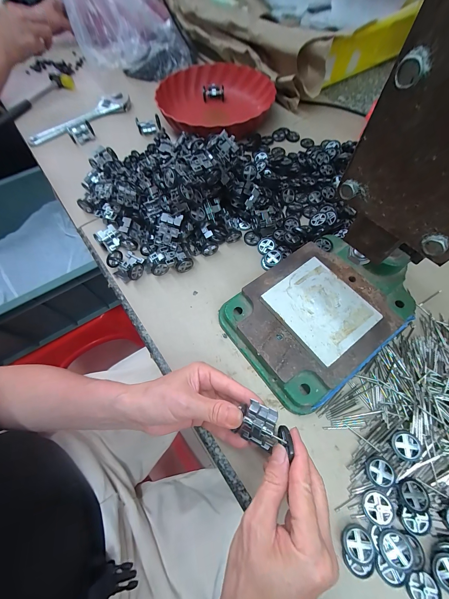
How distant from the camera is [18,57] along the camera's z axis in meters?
0.548

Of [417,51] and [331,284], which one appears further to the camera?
[331,284]

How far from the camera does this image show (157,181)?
0.370 m

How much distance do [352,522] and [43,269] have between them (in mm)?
798

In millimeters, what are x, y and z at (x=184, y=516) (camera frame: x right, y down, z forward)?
(-64, 343, 381)

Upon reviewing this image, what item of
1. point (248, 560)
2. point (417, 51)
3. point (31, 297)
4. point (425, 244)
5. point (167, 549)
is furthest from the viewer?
point (31, 297)

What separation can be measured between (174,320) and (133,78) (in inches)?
26.70

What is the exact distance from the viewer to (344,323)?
0.896 ft

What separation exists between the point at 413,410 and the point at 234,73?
2.359ft

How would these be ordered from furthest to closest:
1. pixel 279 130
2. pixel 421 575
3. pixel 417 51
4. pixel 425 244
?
pixel 279 130 > pixel 421 575 > pixel 425 244 > pixel 417 51

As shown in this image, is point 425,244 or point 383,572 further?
point 383,572

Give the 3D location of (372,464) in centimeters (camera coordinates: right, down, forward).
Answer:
(15.4, 17.2, 25.1)

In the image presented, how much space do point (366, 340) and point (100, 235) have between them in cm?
40.5

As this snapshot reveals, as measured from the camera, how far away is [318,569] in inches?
5.99

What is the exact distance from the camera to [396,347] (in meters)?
0.307

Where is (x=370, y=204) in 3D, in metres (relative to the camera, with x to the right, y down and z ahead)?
(0.088, -0.057, 0.144)

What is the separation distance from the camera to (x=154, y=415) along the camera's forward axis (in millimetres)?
228

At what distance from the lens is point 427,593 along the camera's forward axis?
21.3 centimetres

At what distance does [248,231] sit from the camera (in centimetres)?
39.5

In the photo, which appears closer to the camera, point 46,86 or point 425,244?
point 425,244

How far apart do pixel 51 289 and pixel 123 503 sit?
1.214 feet

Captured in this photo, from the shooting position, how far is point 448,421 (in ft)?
0.863

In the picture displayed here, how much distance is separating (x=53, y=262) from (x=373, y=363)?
75.8 centimetres
